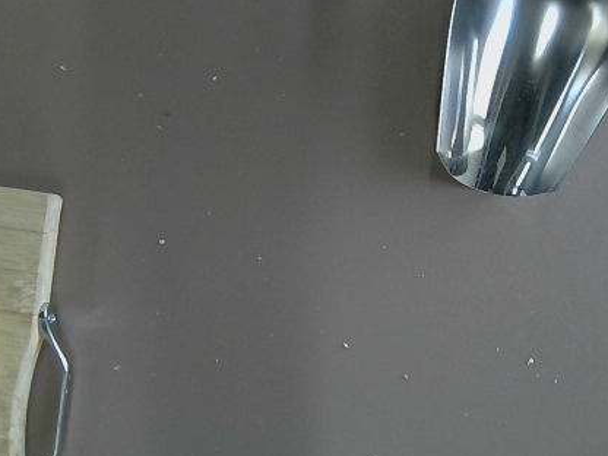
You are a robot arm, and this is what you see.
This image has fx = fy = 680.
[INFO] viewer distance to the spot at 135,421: 39.7 cm
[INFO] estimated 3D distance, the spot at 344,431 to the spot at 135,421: 11.8 cm
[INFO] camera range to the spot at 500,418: 37.8 cm
